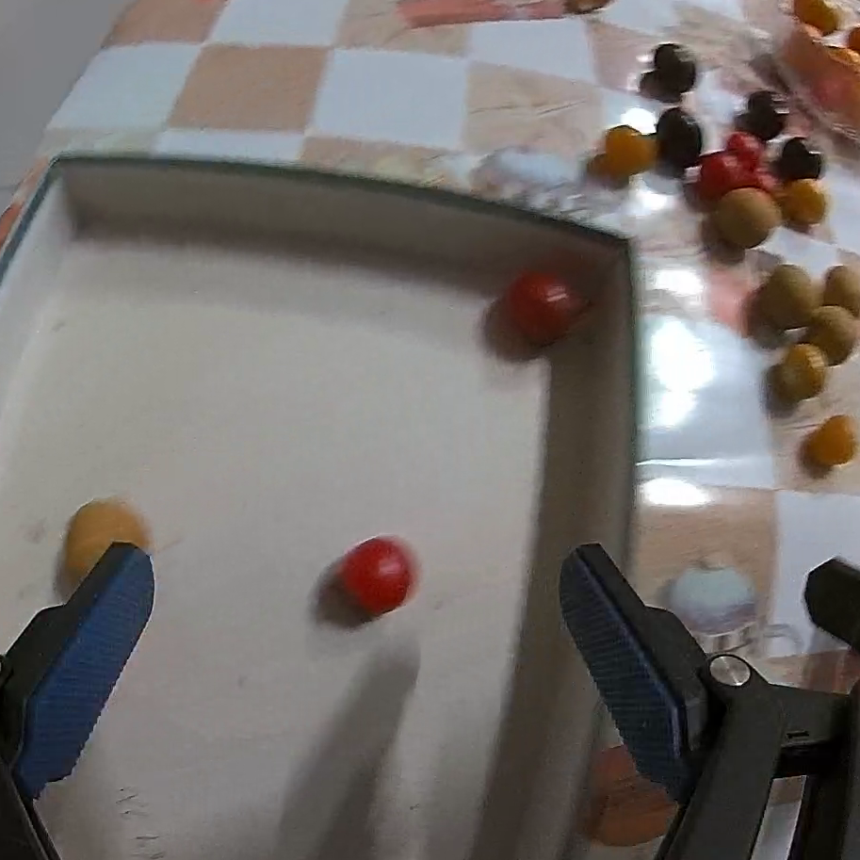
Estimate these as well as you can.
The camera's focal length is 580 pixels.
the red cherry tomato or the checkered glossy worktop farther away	the checkered glossy worktop
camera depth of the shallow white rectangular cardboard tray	8 in
